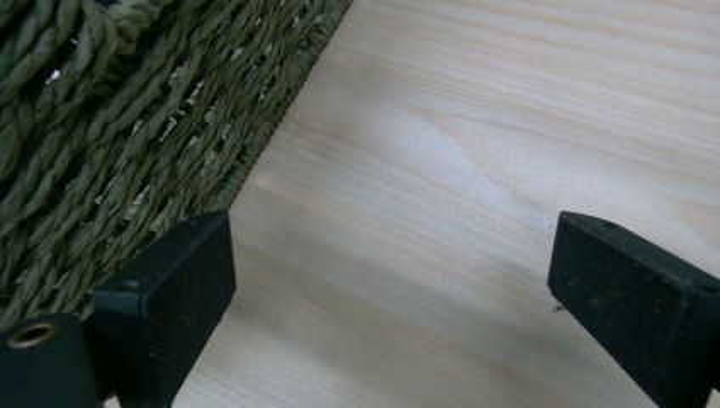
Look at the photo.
I want to know how far the pale worktop at (511, 128) is from the camera. Answer in cm. -> approx. 14 centimetres
From where the camera is, is the spot at pixel (243, 114) the more distant one compared to the spot at pixel (644, 293)? -> yes
Give the 3D distance separating the pale worktop at (511, 128) and the spot at pixel (444, 266). Answer in cm. -> approx. 6 centimetres
Less than 30 centimetres between the lens and the spot at pixel (238, 386)? -> yes
Can you tell if the spot at pixel (90, 267) is closer to the camera than the spot at pixel (591, 167)? -> yes
In this image, which is closer: the spot at pixel (444, 266) or the spot at pixel (94, 267)? -> the spot at pixel (94, 267)
